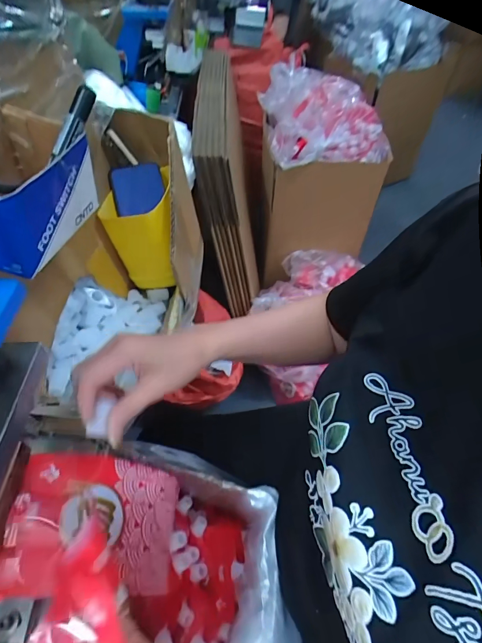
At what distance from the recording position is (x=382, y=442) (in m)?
0.249

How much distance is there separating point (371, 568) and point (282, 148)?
1159 mm

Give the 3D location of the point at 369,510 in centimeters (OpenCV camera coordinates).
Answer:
(8.4, 12.3, 23.0)

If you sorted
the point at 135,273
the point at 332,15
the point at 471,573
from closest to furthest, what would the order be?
the point at 471,573, the point at 135,273, the point at 332,15

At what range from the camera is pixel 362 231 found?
1.315m

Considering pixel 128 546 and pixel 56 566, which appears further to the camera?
pixel 128 546

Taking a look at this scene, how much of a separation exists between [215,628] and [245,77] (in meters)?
1.895

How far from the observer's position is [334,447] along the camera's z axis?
0.260m

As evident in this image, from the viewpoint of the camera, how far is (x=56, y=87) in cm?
41.4

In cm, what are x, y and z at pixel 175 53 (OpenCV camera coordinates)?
(-21.5, -87.9, 116.1)

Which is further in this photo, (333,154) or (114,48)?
(333,154)

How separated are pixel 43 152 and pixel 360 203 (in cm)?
109.7

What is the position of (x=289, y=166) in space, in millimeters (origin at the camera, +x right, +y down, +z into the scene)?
(152, -489, 1114)

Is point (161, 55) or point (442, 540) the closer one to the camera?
point (442, 540)

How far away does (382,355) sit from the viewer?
278 mm

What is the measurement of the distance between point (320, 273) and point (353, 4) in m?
1.778

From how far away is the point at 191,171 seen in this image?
0.783m

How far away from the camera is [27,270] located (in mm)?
281

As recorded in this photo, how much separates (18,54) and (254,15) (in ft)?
5.424

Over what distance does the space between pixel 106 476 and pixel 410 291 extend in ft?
1.112

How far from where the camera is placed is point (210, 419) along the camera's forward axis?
640 millimetres

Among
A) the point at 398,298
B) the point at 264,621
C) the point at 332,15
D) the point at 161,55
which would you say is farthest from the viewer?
the point at 332,15

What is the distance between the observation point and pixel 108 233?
0.492m
